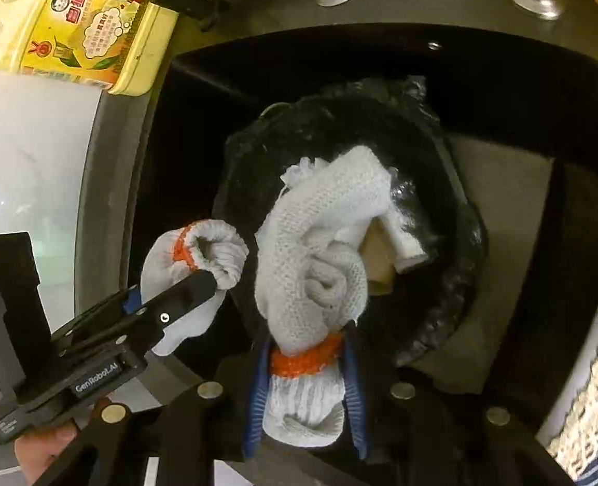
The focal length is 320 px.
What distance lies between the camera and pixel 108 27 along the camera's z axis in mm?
227

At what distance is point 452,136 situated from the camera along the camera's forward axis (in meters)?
0.306

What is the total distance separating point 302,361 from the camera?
0.335ft

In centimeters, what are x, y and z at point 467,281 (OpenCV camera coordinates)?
(11.0, 2.4, 18.6)

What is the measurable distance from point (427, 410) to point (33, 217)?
16.76 inches

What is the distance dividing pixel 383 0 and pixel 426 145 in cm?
11.2

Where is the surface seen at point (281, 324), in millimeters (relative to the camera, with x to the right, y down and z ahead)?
(-6, 26, 100)

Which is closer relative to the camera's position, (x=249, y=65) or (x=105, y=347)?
(x=105, y=347)

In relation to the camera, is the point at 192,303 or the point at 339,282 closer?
the point at 339,282

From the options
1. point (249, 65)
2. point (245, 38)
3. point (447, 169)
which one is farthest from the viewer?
point (249, 65)

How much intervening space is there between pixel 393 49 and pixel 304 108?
101 mm

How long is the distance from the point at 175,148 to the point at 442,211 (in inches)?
11.39

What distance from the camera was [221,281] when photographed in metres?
0.188

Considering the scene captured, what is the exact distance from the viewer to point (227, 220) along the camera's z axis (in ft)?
1.063

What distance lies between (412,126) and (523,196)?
0.159 meters

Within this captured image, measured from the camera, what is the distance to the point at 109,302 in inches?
7.98

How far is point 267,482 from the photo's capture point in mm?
224

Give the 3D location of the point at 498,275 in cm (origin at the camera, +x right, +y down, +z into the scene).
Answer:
(20.8, 3.2, 28.3)

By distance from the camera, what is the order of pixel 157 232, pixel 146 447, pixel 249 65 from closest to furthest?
pixel 146 447 → pixel 249 65 → pixel 157 232

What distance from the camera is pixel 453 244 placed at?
200 mm

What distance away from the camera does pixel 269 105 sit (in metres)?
0.407

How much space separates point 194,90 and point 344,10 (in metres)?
0.216
